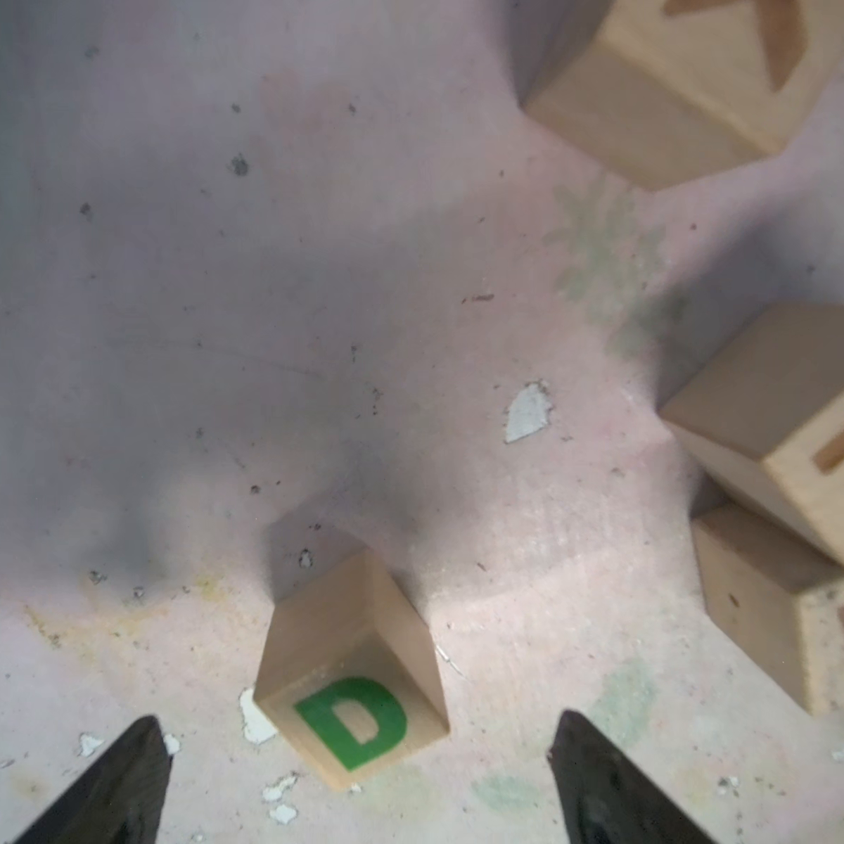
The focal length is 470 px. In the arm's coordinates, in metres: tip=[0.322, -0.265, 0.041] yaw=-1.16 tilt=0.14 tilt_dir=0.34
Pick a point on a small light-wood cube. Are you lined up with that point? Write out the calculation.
Small light-wood cube: pixel (347, 683)
Spot straight below the gripper: (358, 720)
Gap right in the picture: about -0.002 m
Gap up in the picture: about 0.011 m
Picture right, in the arm's axes = (cos(yaw), sin(yaw)) = (cos(-1.16), sin(-1.16)) = (0.399, -0.917)
Picture up, in the arm's axes = (-sin(yaw), cos(yaw)) = (0.917, 0.399)
Move = gap right * picture right + gap up * picture up = -0.002 * (0.399, -0.917) + 0.011 * (0.917, 0.399) = (0.009, 0.006) m
Target = tip + move = (0.322, -0.265) + (0.009, 0.006) = (0.331, -0.259) m
Distance to move = sqrt(0.009^2 + 0.006^2) = 0.011 m
Lined up (within 0.02 m)? 0.011 < 0.02, so yes
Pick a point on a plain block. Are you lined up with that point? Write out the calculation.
Plain block: pixel (679, 89)
Spot straight below the gripper: (358, 720)
Gap right in the picture: about 0.040 m
Gap up in the picture: about 0.099 m
Picture right, in the arm's axes = (cos(yaw), sin(yaw)) = (cos(-1.16), sin(-1.16)) = (0.399, -0.917)
Picture up, in the arm's axes = (-sin(yaw), cos(yaw)) = (0.917, 0.399)
Move = gap right * picture right + gap up * picture up = 0.040 * (0.399, -0.917) + 0.099 * (0.917, 0.399) = (0.107, 0.003) m
Target = tip + move = (0.322, -0.265) + (0.107, 0.003) = (0.429, -0.262) m
Distance to move = sqrt(0.107^2 + 0.003^2) = 0.107 m
Lined up (within 0.02 m)? 0.107 >= 0.02, so no
